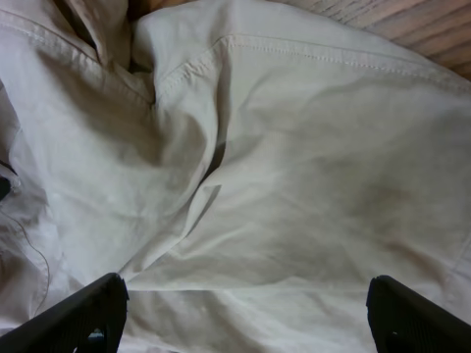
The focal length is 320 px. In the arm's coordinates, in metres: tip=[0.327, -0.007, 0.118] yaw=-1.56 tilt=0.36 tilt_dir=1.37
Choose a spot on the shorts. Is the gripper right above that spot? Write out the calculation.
Shorts: pixel (329, 196)
Going straight down, the gripper lands at: (303, 185)
Offset right in the picture: about 0.014 m
Offset up in the picture: about -0.005 m
Picture right, in the arm's axes = (cos(yaw), sin(yaw)) = (cos(-1.56), sin(-1.56)) = (0.011, -1.000)
Picture up, in the arm's axes = (-sin(yaw), cos(yaw)) = (1.000, 0.011)
Move = offset right * picture right + offset up * picture up = 0.014 * (0.011, -1.000) + (-0.005) * (1.000, 0.011) = (-0.005, -0.014) m
New position = tip + move = (0.327, -0.007) + (-0.005, -0.014) = (0.322, -0.021) m
Length of the move = sqrt((-0.005)^2 + (-0.014)^2) = 0.015 m
Lined up (within 0.02 m)? 0.015 < 0.02, so yes
